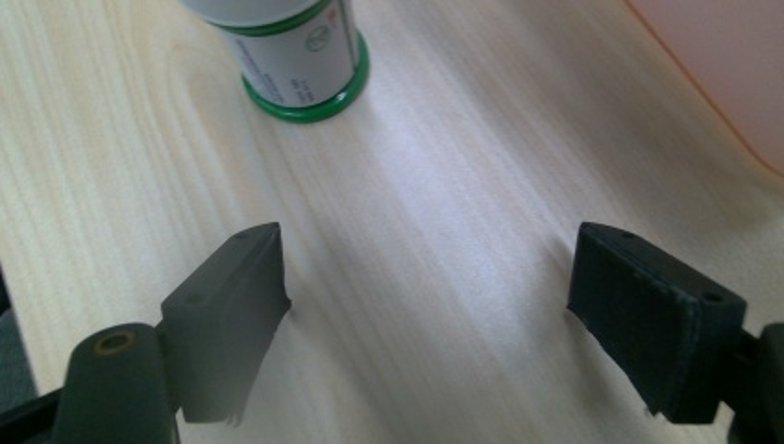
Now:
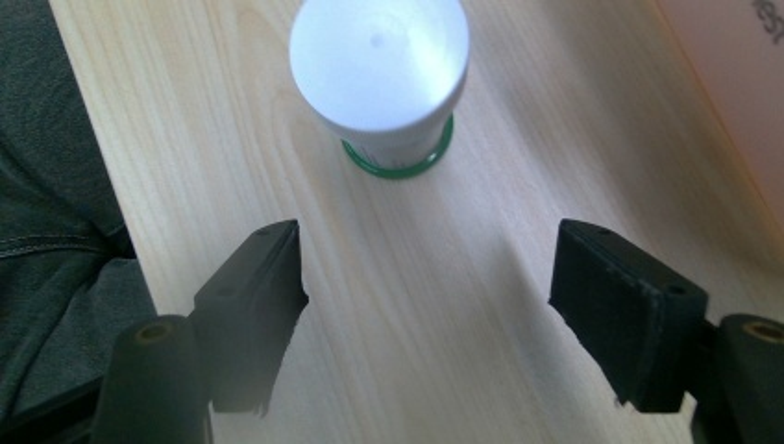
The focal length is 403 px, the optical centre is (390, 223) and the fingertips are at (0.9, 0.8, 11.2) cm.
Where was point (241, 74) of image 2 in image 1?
[132, 32]
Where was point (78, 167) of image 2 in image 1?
out of view
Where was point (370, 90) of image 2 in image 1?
out of view
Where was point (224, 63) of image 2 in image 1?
[114, 23]
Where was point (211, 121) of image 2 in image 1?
[96, 82]
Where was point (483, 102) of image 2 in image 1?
[398, 34]
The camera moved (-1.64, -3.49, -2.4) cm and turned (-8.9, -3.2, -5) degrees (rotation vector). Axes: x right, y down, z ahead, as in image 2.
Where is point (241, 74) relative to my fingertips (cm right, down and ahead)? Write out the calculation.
In image 1: (132, 32)
Lens distortion: small
Corrected for the turn = (132, 32) rotated by (8.9, 3.2, 5) degrees = (161, -66)
Parallax in y = -66 - 74 = -140 px
Pixels from centre = -66 - 223 = -289 px
Depth = (focal length · move down - pixels from centre · move ahead) / parallax = (403 · (-3.49) - (-289) · (-2.4)) / (-140) = (-1406.47 - 693.6) / (-140) = -2100.07 / (-140) = 15.0 cm
Right of the camera = (x - centre x) · depth / focal length = (241 - 390) · 15.0 / 403 = -5.5 cm
Down from the camera = (y - centre y) · depth / focal length = (74 - 223) · 15.0 / 403 = -5.5 cm
Offset = (right, down, depth) - fingertips = (-5.5, -5.5, 15.0) - (0.9, 0.8, 11.2) = (-6.4, -6.3, 3.8) cm
Would closing now pinch that exact spot? no
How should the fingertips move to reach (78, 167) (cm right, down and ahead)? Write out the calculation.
In image 1: out of view, so can't triangulate
Depth ≈ 25.6 cm
Right of the camera ≈ -20.1 cm
Down from the camera ≈ -3.6 cm
Offset = (right, down, depth) - fingertips = (-20.1, -3.6, 25.6) - (0.9, 0.8, 11.2) = (-21.0, -4.4, 14.4) cm
Would closing now pinch that exact spot? no
